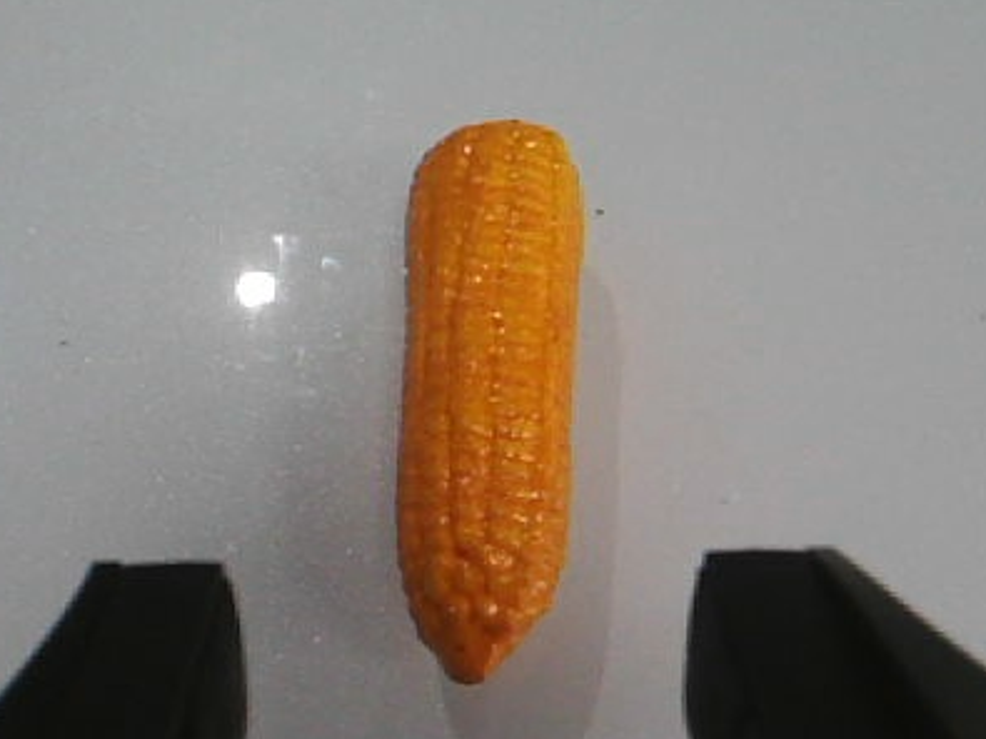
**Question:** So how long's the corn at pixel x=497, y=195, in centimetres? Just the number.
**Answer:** 13

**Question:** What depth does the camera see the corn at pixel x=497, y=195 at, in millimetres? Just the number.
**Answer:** 291

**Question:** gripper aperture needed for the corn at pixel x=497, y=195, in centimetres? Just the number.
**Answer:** 4

